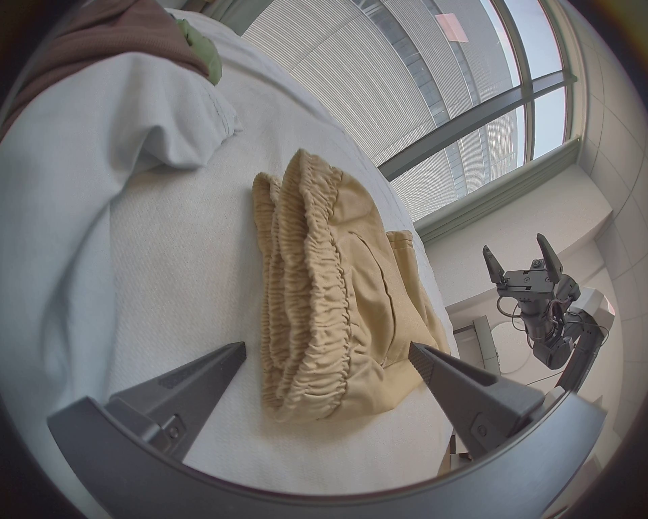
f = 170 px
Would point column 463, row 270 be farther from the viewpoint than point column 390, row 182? yes
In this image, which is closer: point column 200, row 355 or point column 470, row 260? point column 200, row 355
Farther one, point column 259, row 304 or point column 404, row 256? point column 404, row 256
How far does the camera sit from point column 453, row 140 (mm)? 963 mm
